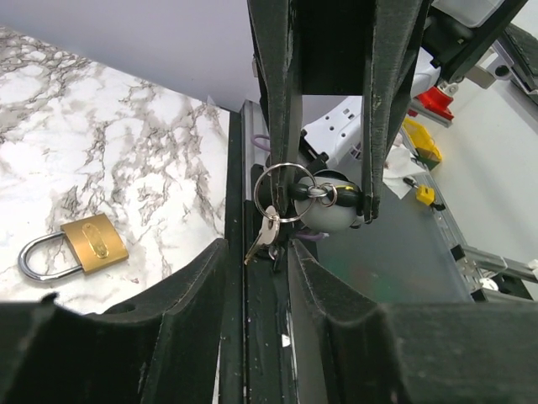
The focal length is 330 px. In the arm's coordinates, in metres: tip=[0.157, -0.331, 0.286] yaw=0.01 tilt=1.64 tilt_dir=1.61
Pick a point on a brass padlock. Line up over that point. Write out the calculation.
Brass padlock: at (96, 244)
Spot straight below the gripper: (257, 247)
Offset right in the image: about -0.101 m
Offset up in the image: about 0.140 m
Image right, in the arm's axes = (cos(yaw), sin(yaw)) = (cos(0.01), sin(0.01)) = (1.000, 0.010)
Image up, in the arm's axes = (-sin(yaw), cos(yaw)) = (-0.010, 1.000)
Move = offset right * image right + offset up * image up = -0.101 * (1.000, 0.010) + 0.140 * (-0.010, 1.000) = (-0.102, 0.139) m
Goal = tip + move = (0.157, -0.331) + (-0.102, 0.139) = (0.055, -0.192) m
Length of the move = sqrt((-0.102)^2 + 0.139^2) = 0.172 m
Lined up to begin with (within 0.02 m)? 0.172 >= 0.02, so no
